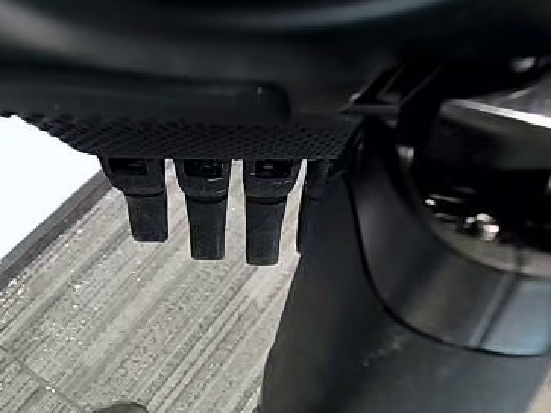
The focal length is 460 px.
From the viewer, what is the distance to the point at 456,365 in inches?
2.24

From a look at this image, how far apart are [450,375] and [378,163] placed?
0.092 ft

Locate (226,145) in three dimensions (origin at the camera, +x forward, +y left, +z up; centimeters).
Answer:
(8.1, 0.9, 1.1)

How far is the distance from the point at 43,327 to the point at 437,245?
529 mm

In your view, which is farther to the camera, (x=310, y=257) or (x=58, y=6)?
(x=310, y=257)

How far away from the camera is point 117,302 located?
52.1 centimetres

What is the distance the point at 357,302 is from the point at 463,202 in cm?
1.9

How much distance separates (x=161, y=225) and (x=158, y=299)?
411 mm

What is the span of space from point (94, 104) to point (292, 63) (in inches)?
1.00

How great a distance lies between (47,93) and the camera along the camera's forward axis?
0.184 ft

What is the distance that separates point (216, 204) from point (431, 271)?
0.102 m

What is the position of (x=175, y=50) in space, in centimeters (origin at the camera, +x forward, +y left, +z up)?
(5.1, 1.1, 1.7)

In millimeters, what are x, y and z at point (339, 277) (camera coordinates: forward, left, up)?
(63, -9, -10)

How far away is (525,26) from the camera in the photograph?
5.0 cm

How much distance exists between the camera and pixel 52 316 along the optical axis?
49.2 centimetres

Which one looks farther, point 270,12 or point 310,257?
point 310,257

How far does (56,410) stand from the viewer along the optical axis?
470mm

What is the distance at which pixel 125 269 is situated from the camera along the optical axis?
53.4 centimetres

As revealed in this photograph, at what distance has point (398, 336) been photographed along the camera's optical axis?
0.189 feet

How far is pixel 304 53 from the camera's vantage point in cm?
5.1
